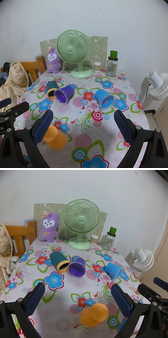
Which is closer: the orange cup at [94, 315], the point at [84, 276]?
Answer: the orange cup at [94, 315]
What's the camera's distance to the flowered tablecloth at [63, 294]?
Answer: approximately 25.4cm
How far is the point at [66, 244] from where the picture was taken?
Answer: approximately 57.2cm
Please tell me the depth of the point at [129, 301] as seen from the camera.
Answer: approximately 6.6cm
How far does the camera sit from the point at [101, 265]?
Answer: approximately 45.0cm
